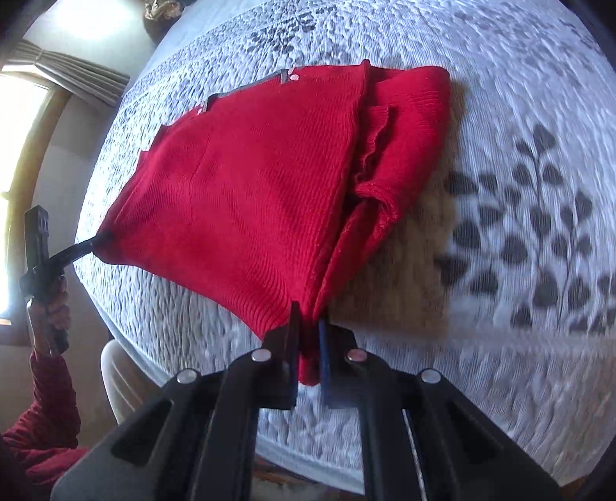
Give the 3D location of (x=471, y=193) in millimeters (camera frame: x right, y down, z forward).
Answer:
(115, -40, 137)

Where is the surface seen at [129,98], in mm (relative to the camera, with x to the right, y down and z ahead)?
(-696, -596, 597)

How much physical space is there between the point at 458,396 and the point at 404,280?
0.11 metres

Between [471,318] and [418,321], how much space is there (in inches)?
1.54

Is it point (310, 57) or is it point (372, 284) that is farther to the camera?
point (310, 57)

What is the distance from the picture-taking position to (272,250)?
0.16 metres

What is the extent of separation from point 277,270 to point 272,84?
0.695 feet

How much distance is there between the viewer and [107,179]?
19.64 inches

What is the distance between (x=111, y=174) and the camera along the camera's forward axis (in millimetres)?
491

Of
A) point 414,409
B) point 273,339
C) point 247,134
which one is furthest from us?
point 247,134

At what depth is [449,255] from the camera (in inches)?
5.59

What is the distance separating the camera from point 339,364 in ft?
0.23

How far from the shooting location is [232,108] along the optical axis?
0.757 feet

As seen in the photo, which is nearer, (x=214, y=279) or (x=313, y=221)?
(x=313, y=221)

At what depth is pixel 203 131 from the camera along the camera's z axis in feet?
0.79

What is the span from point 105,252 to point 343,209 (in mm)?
341

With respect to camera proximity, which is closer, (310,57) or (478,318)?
(478,318)

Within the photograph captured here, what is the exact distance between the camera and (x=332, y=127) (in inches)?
6.18

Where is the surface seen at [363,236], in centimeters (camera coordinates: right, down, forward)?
(3.2, -0.8, 13.4)

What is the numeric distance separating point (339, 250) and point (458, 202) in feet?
0.31

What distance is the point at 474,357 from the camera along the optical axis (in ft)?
0.41

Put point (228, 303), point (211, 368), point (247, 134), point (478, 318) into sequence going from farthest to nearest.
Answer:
point (211, 368)
point (247, 134)
point (228, 303)
point (478, 318)

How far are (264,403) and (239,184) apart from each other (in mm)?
166
